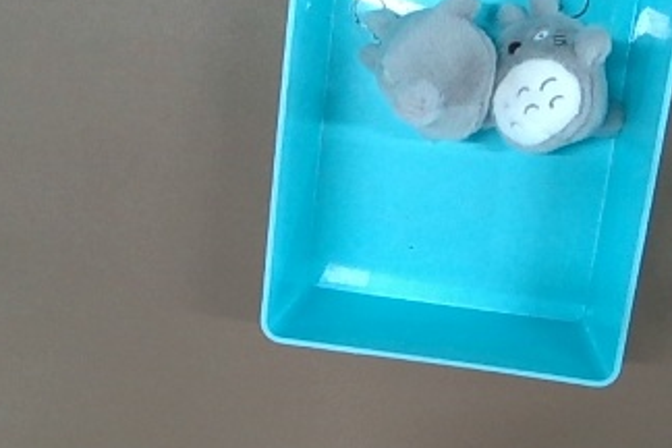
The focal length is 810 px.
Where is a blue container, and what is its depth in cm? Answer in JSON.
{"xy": [486, 256], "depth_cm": 62.3}
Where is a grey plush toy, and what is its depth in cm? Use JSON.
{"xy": [552, 92], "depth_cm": 52.5}
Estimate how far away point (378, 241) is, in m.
0.627
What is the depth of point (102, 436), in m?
0.675
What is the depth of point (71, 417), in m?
0.673
